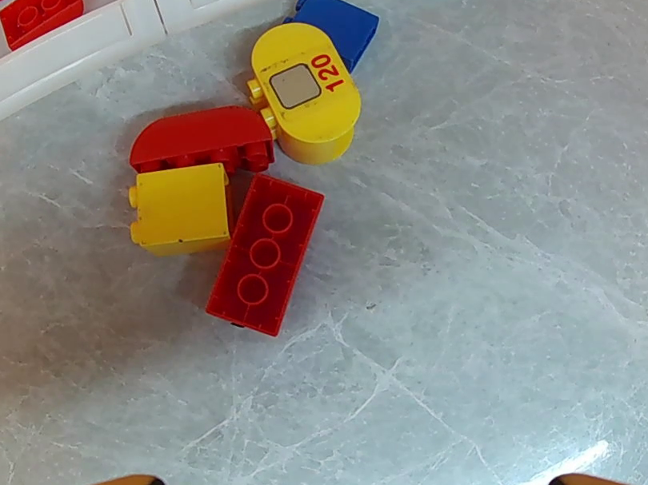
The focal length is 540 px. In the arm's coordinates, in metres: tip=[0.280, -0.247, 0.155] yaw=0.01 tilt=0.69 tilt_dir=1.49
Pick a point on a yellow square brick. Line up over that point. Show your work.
Yellow square brick: pixel (180, 206)
Where the gripper would land: (292, 402)
Error right in the picture: about -0.048 m
Error up in the picture: about 0.082 m
Picture right, in the arm's axes = (cos(yaw), sin(yaw)) = (cos(0.01), sin(0.01)) = (1.000, 0.010)
Picture up, in the arm's axes = (-sin(yaw), cos(yaw)) = (-0.010, 1.000)
Move = error right * picture right + error up * picture up = -0.048 * (1.000, 0.010) + 0.082 * (-0.010, 1.000) = (-0.049, 0.082) m
Goal = tip + move = (0.280, -0.247) + (-0.049, 0.082) = (0.231, -0.165) m
Length of the move = sqrt((-0.049)^2 + 0.082^2) = 0.096 m
Lined up already (within 0.02 m)? 0.096 >= 0.02, so no
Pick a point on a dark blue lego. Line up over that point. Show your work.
Dark blue lego: pixel (350, 27)
Where the gripper would land: (292, 402)
Error right in the picture: about 0.026 m
Error up in the picture: about 0.180 m
Picture right, in the arm's axes = (cos(yaw), sin(yaw)) = (cos(0.01), sin(0.01)) = (1.000, 0.010)
Picture up, in the arm's axes = (-sin(yaw), cos(yaw)) = (-0.010, 1.000)
Move = error right * picture right + error up * picture up = 0.026 * (1.000, 0.010) + 0.180 * (-0.010, 1.000) = (0.024, 0.180) m
Goal = tip + move = (0.280, -0.247) + (0.024, 0.180) = (0.304, -0.067) m
Length of the move = sqrt(0.024^2 + 0.180^2) = 0.182 m
Lined up already (within 0.02 m)? 0.182 >= 0.02, so no
